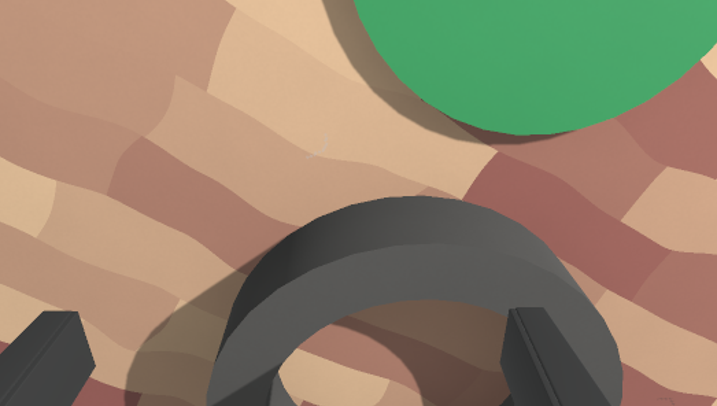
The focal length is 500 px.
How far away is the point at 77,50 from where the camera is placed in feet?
0.35

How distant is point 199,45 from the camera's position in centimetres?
10.8

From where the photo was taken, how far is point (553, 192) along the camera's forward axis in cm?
12.5

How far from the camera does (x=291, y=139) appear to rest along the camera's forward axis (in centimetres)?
11.7

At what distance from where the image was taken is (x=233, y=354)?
0.11 m

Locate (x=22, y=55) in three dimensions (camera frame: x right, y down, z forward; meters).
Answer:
(-0.072, -0.032, 0.107)

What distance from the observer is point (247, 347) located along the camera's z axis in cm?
11.3

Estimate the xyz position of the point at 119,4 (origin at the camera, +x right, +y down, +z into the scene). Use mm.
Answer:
(-49, -41, 104)

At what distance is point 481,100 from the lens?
0.11 meters

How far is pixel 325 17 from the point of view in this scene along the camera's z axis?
10.6cm

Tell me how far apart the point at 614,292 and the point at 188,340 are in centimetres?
12.2

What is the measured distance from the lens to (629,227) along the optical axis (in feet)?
0.43

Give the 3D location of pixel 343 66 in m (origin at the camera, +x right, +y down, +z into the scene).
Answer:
(-0.003, -0.030, 0.111)
